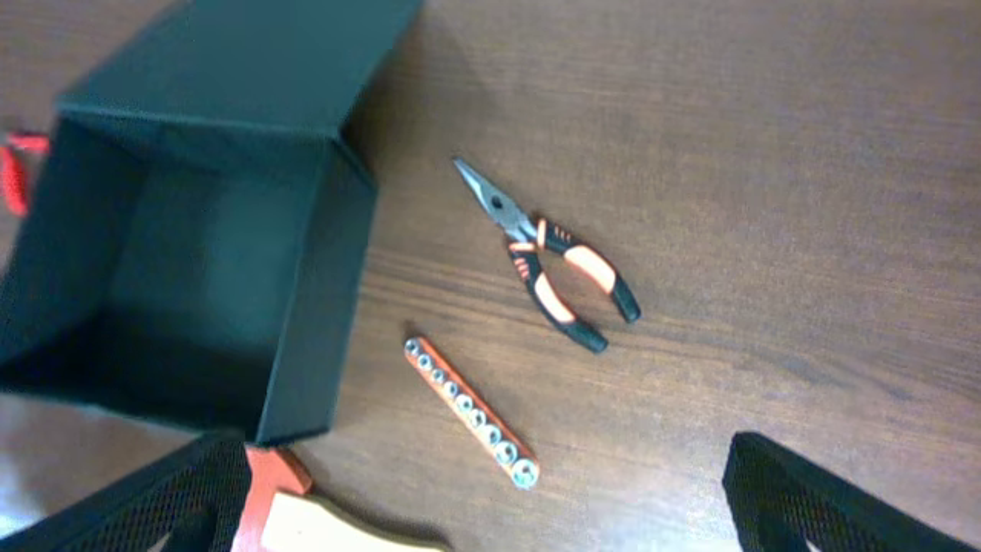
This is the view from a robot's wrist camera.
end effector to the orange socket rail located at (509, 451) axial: 165 mm.
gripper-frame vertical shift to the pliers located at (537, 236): 46 mm down.
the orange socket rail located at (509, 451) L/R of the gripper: Right.
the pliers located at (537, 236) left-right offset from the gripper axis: 33 mm to the right.
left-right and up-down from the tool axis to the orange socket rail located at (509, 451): 14 mm to the right, then 159 mm down.
